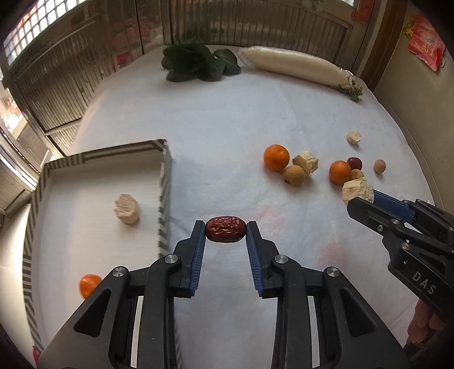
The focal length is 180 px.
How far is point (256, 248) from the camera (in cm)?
9.0
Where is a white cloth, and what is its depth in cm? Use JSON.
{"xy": [218, 127], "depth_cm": 24.3}
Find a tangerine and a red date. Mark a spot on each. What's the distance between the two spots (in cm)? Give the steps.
Tangerine: pixel (276, 156), depth ≈ 19.4 cm
Red date: pixel (226, 230), depth ≈ 11.4 cm
Difference in the image plane ≈ 8.6 cm
Depth difference = 19.4 − 11.4 = 8.0 cm
Straight-line distance = √(difference in the image plane² + depth difference²) = √(8.6² + 8.0²) = 11.7 cm
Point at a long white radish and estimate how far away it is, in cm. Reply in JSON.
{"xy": [297, 64], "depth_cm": 30.9}
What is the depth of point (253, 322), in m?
0.129
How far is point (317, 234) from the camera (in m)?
0.173
